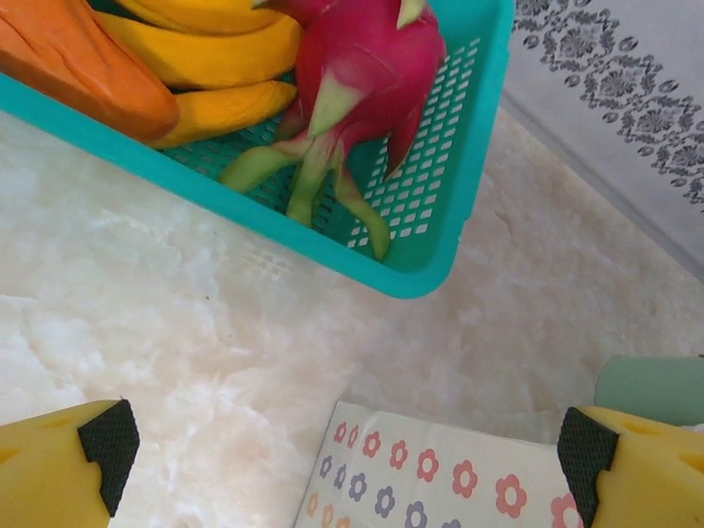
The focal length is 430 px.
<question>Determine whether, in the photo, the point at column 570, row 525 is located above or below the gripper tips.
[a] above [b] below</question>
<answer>[b] below</answer>
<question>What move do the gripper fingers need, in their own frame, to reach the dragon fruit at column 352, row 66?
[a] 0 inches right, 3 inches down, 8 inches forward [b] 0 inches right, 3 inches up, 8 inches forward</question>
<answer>[b] 0 inches right, 3 inches up, 8 inches forward</answer>
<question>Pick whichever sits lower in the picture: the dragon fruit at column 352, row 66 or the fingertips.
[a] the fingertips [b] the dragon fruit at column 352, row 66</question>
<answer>[a] the fingertips</answer>
